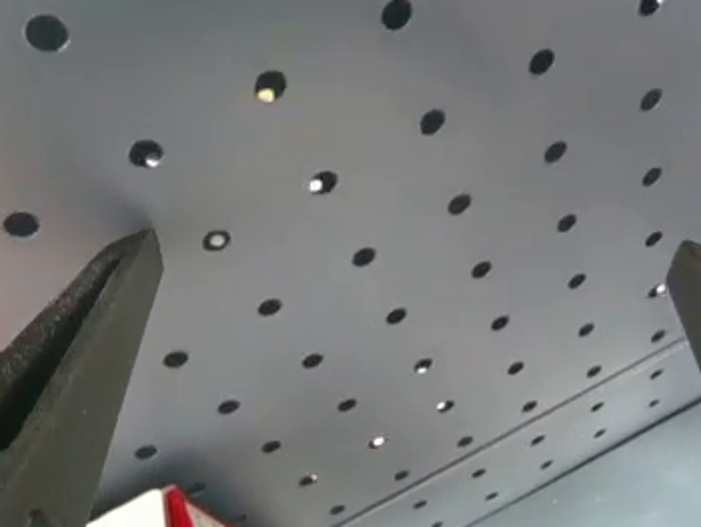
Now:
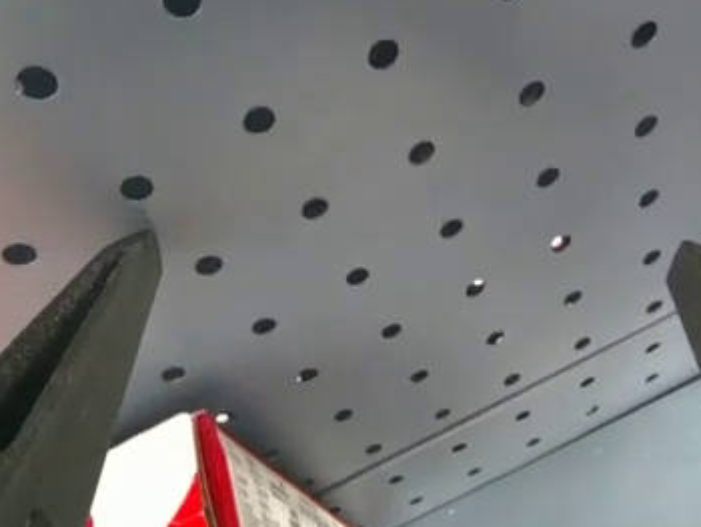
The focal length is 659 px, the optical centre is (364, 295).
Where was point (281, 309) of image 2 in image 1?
[244, 391]
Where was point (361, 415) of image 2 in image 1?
[324, 480]
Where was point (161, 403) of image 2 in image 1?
[134, 480]
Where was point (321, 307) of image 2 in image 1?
[282, 387]
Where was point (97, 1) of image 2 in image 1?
[74, 154]
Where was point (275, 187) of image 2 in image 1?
[235, 289]
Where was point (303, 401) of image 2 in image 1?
[268, 470]
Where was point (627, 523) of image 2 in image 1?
out of view
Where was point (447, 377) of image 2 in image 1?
[401, 442]
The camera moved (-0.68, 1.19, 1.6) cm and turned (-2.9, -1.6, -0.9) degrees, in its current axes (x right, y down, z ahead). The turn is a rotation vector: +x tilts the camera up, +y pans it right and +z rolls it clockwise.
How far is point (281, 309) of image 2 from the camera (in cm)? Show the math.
In image 1: (244, 391)
Lens distortion: small
Corrected for the turn = (244, 391) rotated by (2.9, 1.6, 0.9) degrees = (262, 355)
Parallax in y = 355 - 309 = 46 px
Pixels from centre = 355 - 295 = 60 px
Depth = (focal length * move down - pixels from centre * move ahead) / parallax = (659 * 1.19 - 60 * 1.6) / 46 = (784.21 - 96) / 46 = 688.21 / 46 = 15.0 cm
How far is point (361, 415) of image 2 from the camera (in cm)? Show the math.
In image 1: (324, 480)
Lens distortion: small
Corrected for the turn = (324, 480) rotated by (2.9, 1.6, 0.9) degrees = (340, 444)
Parallax in y = 444 - 415 = 29 px
Pixels from centre = 444 - 295 = 149 px
Depth = (focal length * move down - pixels from centre * move ahead) / parallax = (659 * 1.19 - 149 * 1.6) / 29 = (784.21 - 238.4) / 29 = 545.81 / 29 = 18.8 cm
